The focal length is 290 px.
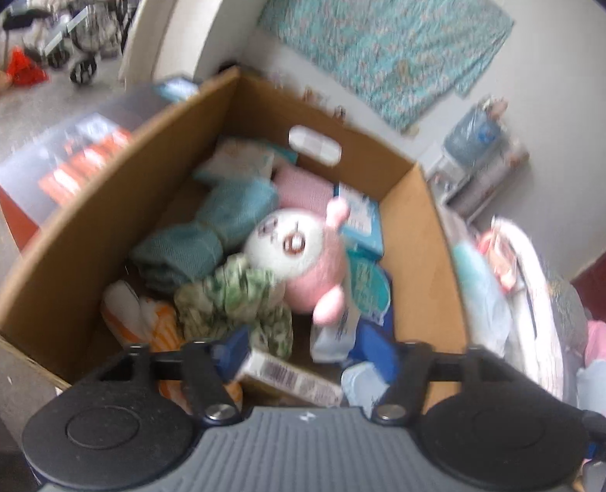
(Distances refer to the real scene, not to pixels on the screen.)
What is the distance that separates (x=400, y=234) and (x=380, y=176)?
0.10m

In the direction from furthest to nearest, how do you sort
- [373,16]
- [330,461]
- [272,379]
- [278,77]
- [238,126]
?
1. [278,77]
2. [373,16]
3. [238,126]
4. [272,379]
5. [330,461]

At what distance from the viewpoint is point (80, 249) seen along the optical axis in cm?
13.1

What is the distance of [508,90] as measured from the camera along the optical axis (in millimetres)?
1278

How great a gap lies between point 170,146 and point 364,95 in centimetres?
168.2

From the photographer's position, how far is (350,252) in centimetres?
29.8

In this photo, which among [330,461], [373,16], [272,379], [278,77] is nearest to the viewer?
[330,461]

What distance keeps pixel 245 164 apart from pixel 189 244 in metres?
0.14

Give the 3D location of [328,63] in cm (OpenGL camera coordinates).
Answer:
(14.8, 109.6, -148.7)

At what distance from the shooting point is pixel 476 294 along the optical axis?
290 millimetres

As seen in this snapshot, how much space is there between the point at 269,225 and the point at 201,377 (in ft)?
0.60

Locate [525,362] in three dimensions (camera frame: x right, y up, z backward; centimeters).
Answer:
(45.7, -23.5, -42.8)

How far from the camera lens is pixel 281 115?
13.77 inches

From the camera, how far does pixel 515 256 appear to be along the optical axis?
0.62 metres

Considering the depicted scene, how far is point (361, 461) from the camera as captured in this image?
0.04 m

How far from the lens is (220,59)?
131.4cm

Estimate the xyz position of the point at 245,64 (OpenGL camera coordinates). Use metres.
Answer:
(-0.367, 1.162, -1.563)

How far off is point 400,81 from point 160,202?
1716 millimetres

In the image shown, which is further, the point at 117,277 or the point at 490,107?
the point at 490,107

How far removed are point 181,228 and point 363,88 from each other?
5.564ft

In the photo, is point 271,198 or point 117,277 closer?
point 117,277

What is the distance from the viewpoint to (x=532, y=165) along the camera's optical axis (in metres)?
1.51

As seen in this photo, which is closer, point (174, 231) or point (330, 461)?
point (330, 461)
